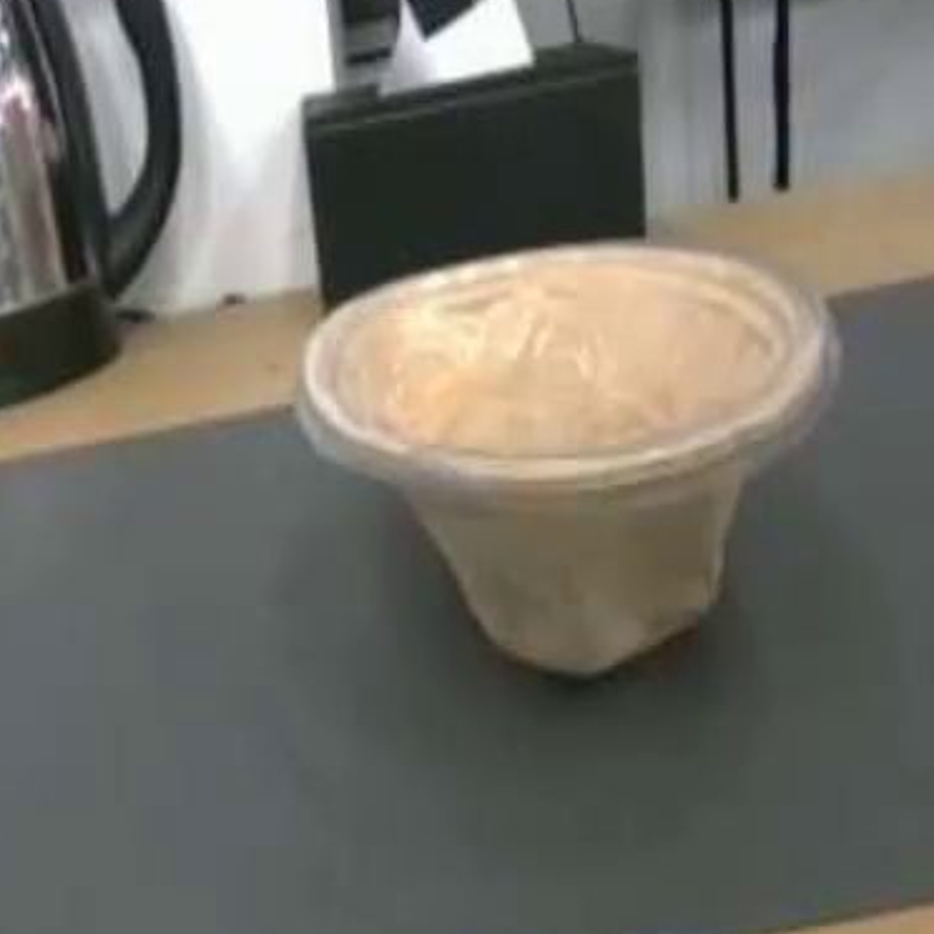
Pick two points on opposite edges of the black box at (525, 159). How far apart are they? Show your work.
Physical span ≈ 19.6 cm
Edges: (313, 202), (641, 137)
Span in pixels = √((641 − 313)² + (202 − 137)²) = 334 px
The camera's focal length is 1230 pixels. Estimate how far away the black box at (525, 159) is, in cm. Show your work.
Depth = focal length × physical span / span in pixels = 1230 × 19.6 / 334 = 72.2 cm
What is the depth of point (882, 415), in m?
0.475
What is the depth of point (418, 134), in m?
0.708
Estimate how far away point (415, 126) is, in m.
0.707
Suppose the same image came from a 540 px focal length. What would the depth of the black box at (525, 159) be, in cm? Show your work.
Depth = focal length × physical span / span in pixels = 540 × 19.6 / 334 = 31.7 cm
